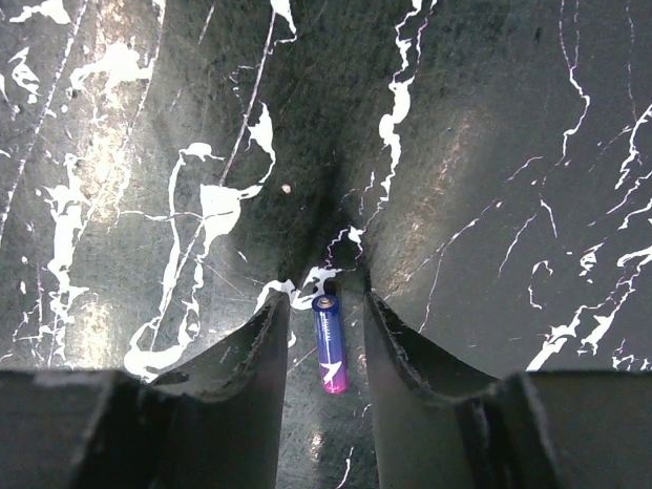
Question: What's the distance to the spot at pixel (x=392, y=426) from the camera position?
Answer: 8 cm

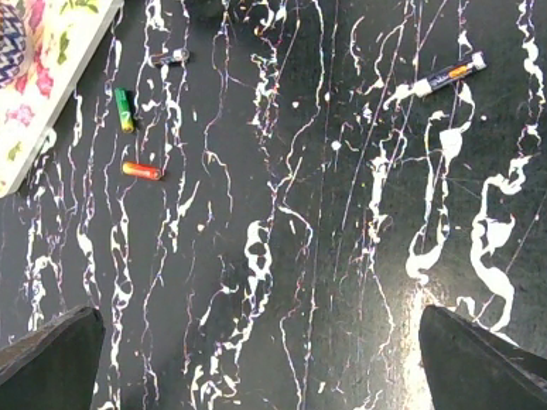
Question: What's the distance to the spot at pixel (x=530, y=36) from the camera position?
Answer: 32 cm

